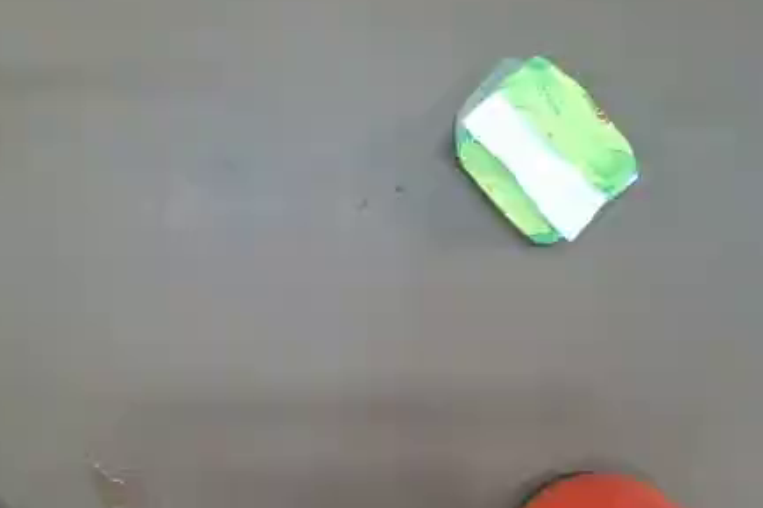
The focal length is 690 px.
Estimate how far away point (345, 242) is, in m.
0.62
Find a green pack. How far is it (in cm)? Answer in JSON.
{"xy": [539, 147], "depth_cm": 55.2}
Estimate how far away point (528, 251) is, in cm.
61.4
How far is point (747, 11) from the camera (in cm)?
58.4
